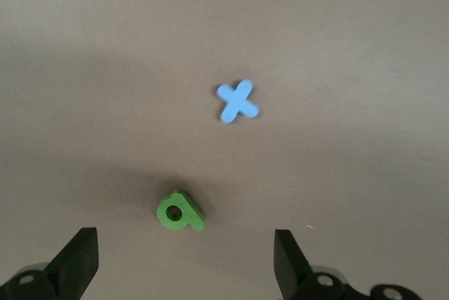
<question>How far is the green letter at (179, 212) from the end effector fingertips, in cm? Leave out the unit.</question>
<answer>5.0</answer>
